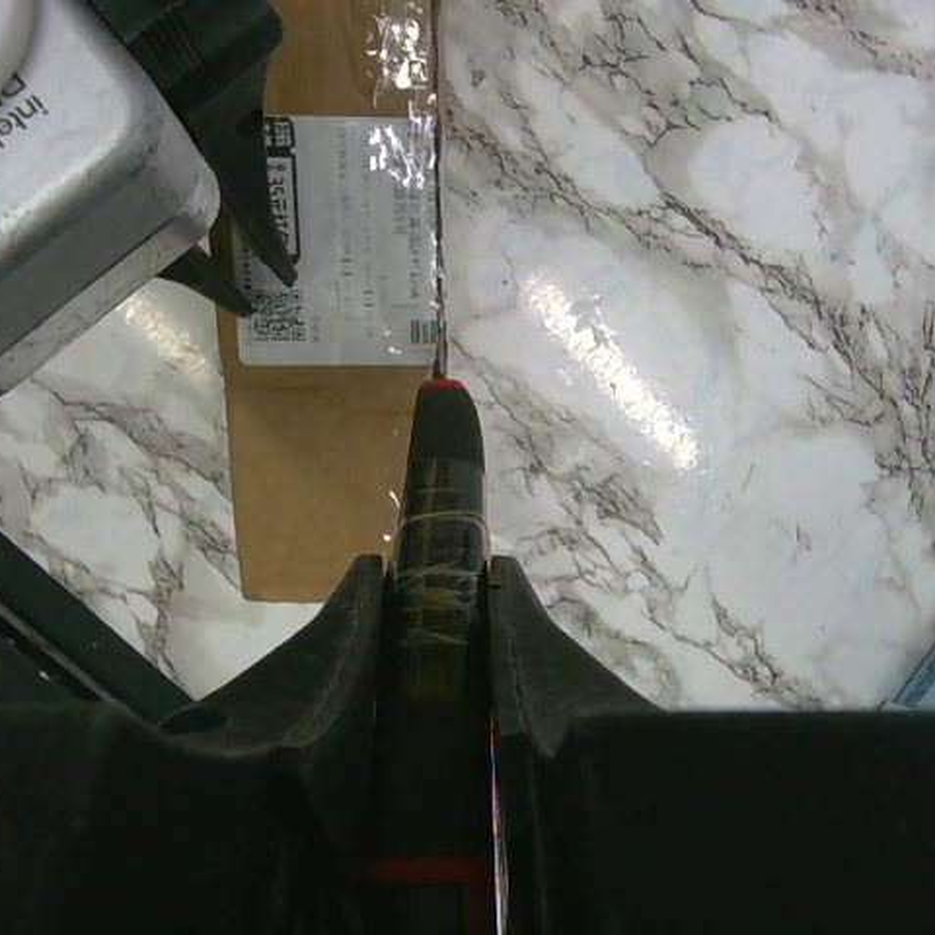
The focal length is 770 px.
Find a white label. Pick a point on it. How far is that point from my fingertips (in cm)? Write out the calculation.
Where the fingertips would meet: at (443, 572), depth ≈ 14.9 cm
White label: at (349, 176), depth ≈ 23.3 cm
Forward = object depth − fingertip depth = 23.3 − 14.9 = 8.4 cm
Right of the fingertips ≈ -3.2 cm
Down from the fingertips ≈ -11.0 cm
Straight-line distance = √(forward² + right² + down²) = √(8.4² + (-3.2)² + (-11.0)²) = 14.2 cm
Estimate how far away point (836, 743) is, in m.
0.033
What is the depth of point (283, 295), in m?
0.240
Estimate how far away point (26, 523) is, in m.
0.328
